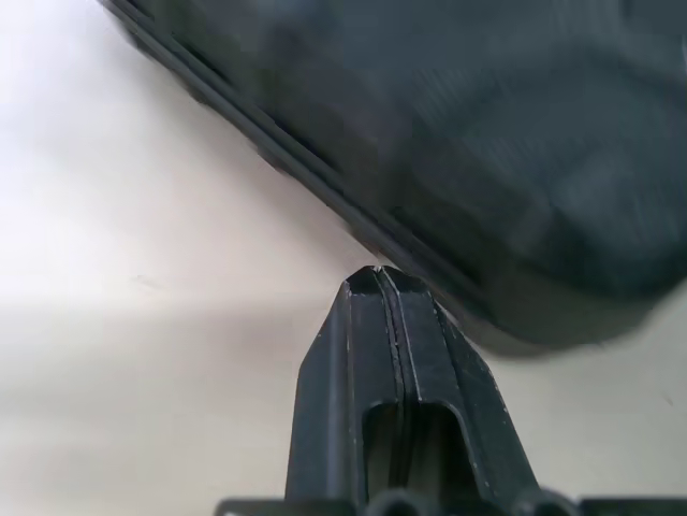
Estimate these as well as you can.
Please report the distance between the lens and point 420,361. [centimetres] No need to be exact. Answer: 6
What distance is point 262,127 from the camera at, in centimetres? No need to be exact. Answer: 12
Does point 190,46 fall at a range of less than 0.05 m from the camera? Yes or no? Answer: No.
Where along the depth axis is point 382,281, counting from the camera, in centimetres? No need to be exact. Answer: 8
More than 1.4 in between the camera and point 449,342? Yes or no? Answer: Yes.
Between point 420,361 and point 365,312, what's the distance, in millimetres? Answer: 12
